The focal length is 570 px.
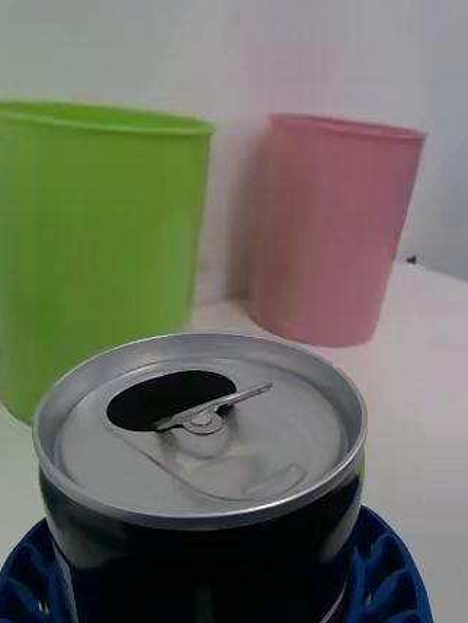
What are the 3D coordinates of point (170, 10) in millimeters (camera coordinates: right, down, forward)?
(-56, -264, 503)

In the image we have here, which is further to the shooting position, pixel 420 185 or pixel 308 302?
pixel 420 185

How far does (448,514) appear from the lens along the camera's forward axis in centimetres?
38.7

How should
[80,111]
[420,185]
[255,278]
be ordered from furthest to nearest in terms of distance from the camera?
[420,185]
[255,278]
[80,111]

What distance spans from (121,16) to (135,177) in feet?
0.687

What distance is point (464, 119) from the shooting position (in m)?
0.900

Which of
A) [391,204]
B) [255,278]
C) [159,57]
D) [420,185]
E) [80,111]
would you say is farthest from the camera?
[420,185]

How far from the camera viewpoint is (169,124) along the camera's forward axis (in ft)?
1.496

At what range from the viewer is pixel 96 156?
336 mm

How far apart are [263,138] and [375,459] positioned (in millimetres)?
371

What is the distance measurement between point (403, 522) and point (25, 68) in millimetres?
431

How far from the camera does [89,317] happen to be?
381 millimetres

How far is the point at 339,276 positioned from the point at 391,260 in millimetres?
70

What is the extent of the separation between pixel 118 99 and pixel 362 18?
1.102 feet

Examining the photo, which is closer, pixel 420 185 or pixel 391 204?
pixel 391 204

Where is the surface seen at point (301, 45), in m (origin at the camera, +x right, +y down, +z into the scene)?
(0.072, -0.286, 0.620)

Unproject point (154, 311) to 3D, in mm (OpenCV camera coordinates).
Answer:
(-56, 0, 401)

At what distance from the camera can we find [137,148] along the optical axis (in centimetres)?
34.1

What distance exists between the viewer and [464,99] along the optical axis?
879 millimetres

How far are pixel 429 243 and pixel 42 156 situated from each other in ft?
2.556

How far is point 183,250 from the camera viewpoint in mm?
405

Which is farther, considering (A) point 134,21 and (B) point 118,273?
(A) point 134,21

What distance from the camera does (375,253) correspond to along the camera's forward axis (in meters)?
0.585
